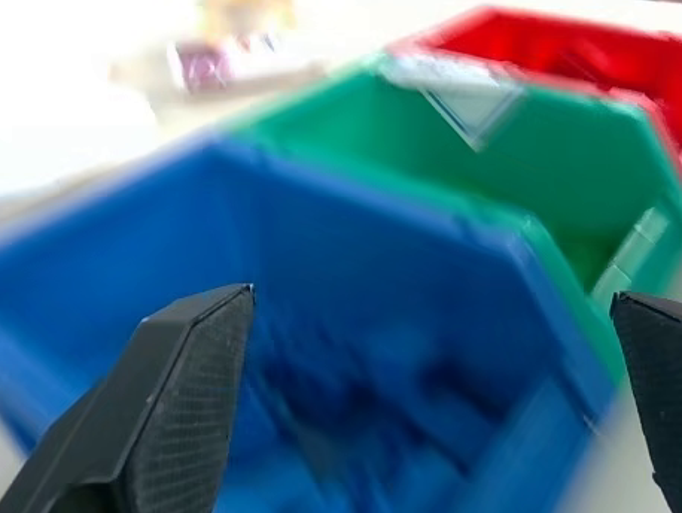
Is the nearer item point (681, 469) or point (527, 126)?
point (681, 469)

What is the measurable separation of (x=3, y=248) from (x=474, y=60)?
286 millimetres

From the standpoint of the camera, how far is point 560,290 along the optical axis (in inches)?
6.41

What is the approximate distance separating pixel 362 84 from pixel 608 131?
0.12 meters

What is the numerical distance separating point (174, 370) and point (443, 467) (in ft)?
0.44

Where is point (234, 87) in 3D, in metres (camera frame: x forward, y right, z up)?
(0.543, -0.095, 0.153)

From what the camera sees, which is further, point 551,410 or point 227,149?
point 227,149

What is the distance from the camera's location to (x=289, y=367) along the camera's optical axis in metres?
0.23

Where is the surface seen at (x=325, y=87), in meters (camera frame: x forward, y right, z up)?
(0.285, -0.007, 0.081)

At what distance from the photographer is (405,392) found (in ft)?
0.68

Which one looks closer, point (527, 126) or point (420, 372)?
point (420, 372)

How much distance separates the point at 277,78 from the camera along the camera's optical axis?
21.39 inches

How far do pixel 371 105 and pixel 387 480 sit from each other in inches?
7.69

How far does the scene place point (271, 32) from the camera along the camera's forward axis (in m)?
0.54

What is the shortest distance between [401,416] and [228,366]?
0.12 metres

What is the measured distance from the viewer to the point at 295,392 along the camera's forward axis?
217 mm

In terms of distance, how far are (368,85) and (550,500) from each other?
21.9 cm

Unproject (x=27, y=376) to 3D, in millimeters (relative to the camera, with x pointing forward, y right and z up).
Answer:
(167, -85, -33)

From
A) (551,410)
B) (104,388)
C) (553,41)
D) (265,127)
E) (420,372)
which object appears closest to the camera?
(104,388)

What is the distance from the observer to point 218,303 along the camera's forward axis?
9.0 cm

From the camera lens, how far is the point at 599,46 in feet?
1.18

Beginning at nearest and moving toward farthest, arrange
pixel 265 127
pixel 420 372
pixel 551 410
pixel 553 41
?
pixel 551 410
pixel 420 372
pixel 265 127
pixel 553 41

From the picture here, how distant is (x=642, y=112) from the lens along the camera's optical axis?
241mm
